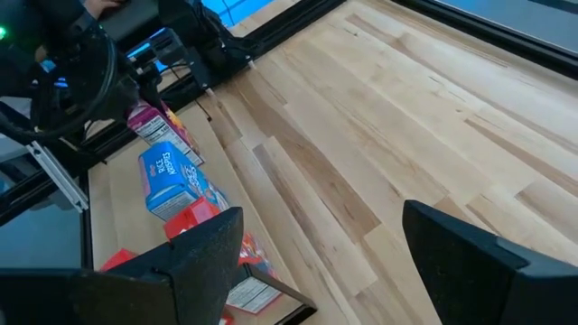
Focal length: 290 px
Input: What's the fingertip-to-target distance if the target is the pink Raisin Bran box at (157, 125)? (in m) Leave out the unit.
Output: 0.335
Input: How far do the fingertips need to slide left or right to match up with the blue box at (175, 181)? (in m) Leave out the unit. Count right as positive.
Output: -0.121
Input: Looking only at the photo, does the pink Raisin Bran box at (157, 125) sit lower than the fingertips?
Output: no
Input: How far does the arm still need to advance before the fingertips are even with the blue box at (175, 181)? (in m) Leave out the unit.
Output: 0.150
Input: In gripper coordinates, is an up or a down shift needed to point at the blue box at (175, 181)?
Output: down
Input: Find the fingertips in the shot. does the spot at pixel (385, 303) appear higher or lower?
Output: lower
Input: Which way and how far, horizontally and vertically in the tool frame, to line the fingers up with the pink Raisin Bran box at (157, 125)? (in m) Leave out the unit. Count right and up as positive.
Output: (-0.189, -0.032)
